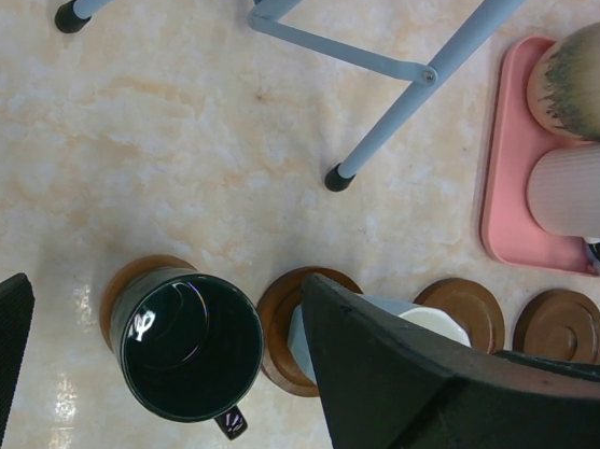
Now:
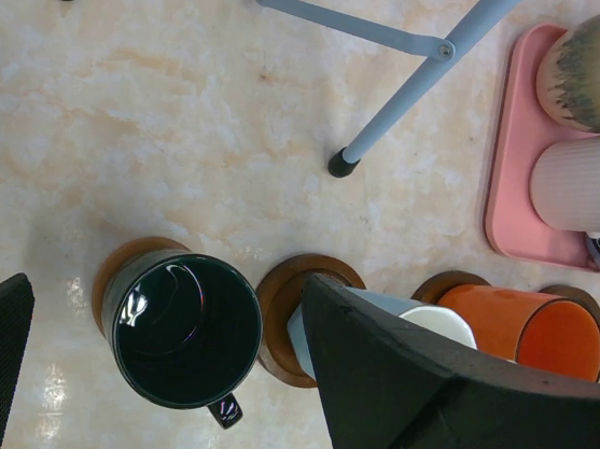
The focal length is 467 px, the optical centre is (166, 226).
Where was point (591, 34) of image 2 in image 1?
[578, 47]
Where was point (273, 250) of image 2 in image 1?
[273, 264]
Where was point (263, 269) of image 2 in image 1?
[264, 283]
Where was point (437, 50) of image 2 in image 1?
[421, 75]
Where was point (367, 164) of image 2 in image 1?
[363, 177]
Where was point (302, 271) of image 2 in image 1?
[302, 284]
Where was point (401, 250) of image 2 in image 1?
[399, 260]
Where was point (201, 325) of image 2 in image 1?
[206, 339]
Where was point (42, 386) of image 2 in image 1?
[54, 401]
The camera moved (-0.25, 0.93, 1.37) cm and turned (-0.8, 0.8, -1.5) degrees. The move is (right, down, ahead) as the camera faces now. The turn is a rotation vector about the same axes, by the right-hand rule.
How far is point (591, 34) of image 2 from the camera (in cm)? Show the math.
Same point in image 1: (578, 47)
Lens distortion: too large to triangulate
Depth by eye ~ 38.1 cm
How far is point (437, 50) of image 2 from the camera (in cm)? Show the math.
Same point in image 1: (421, 75)
Lens distortion: small
With the camera's turn undone = (421, 75) rotated by (0.8, -0.8, 1.5) degrees = (418, 76)
Disparity in y = 76 - 50 = 26 px
Pixels from centre = 76 - 226 = -150 px
Depth = (focal length * move down - pixels from centre * move ahead) / disparity = (467 * 0.93 - (-150) * 1.37) / 26 = (434.31 - (-205.5)) / 26 = 639.81 / 26 = 24.6 cm
